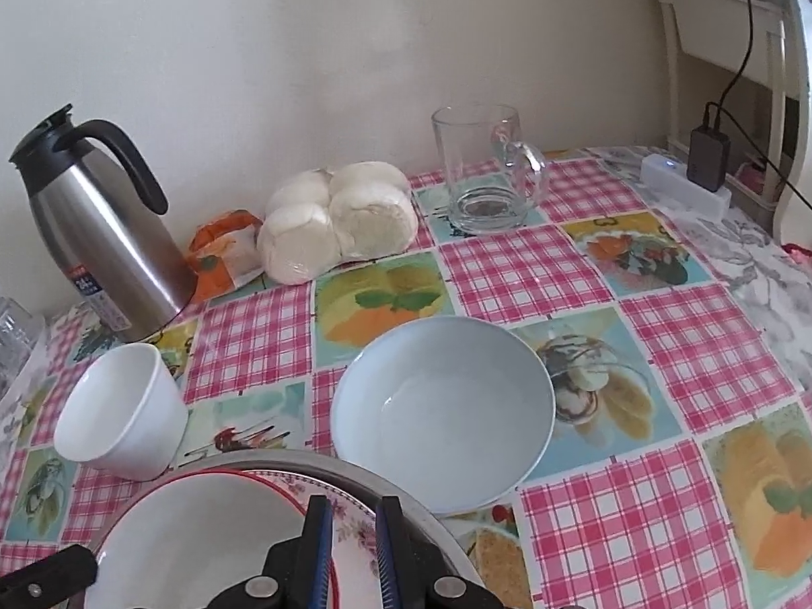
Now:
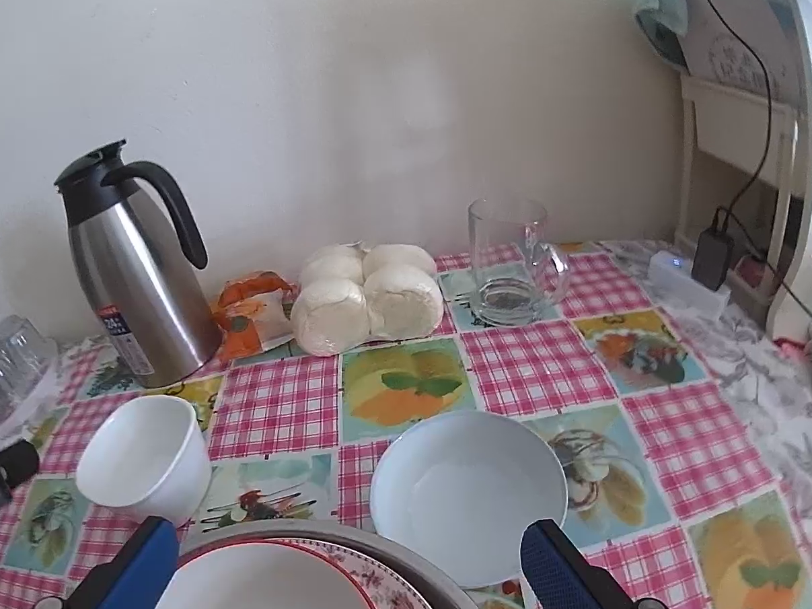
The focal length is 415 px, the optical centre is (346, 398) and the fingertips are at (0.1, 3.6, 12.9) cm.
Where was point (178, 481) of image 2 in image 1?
[147, 427]
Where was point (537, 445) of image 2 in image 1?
[521, 352]
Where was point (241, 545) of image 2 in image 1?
[184, 480]
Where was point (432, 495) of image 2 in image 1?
[406, 413]
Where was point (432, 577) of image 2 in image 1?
[400, 503]
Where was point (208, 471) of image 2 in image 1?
[184, 415]
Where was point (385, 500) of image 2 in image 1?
[350, 421]
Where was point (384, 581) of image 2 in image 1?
[348, 511]
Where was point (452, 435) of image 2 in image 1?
[424, 346]
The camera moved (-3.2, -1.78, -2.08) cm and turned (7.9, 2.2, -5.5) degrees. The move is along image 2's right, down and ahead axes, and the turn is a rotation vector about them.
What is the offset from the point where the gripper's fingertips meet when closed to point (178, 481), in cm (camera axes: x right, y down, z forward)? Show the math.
In image 1: (147, 427)
Lens distortion: too large to triangulate
Estimated depth: about 27.8 cm
Right of the camera: about -12.1 cm
Down from the camera: about 6.0 cm
From the fingertips = (right, down, depth) - fingertips = (-12.1, 6.0, 27.8) - (0.1, 3.6, 12.9) = (-12.2, 2.4, 14.9) cm
Between the fingers? no
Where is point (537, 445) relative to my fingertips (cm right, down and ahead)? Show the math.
In image 1: (521, 352)
Lens distortion: too large to triangulate
Estimated depth: about 23.2 cm
Right of the camera: about 11.6 cm
Down from the camera: about 2.9 cm
From the fingertips = (right, down, depth) - fingertips = (11.6, 2.9, 23.2) - (0.1, 3.6, 12.9) = (11.5, -0.7, 10.3) cm
Between the fingers? no
